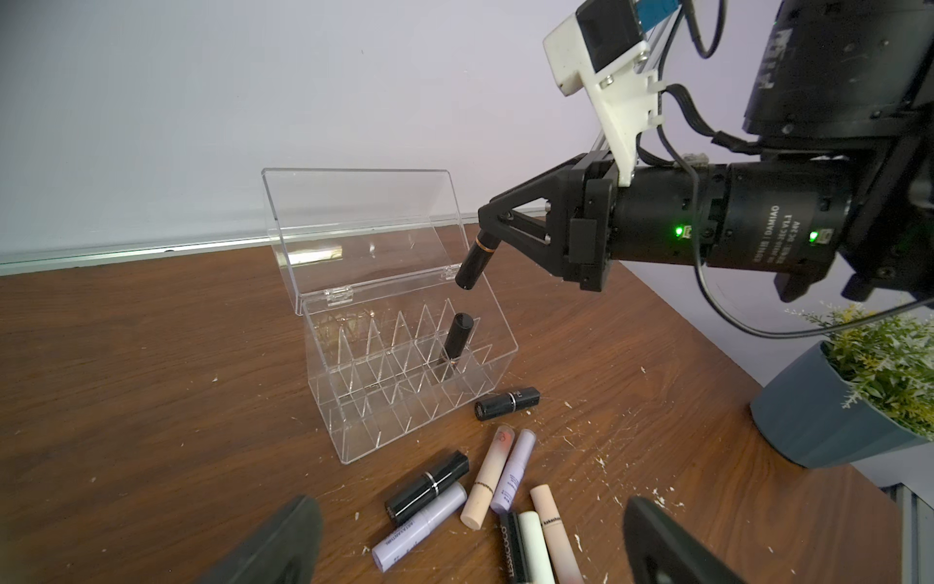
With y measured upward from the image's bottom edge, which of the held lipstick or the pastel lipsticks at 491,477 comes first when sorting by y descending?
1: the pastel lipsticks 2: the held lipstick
2
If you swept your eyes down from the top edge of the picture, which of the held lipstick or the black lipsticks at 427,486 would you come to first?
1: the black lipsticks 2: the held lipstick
2
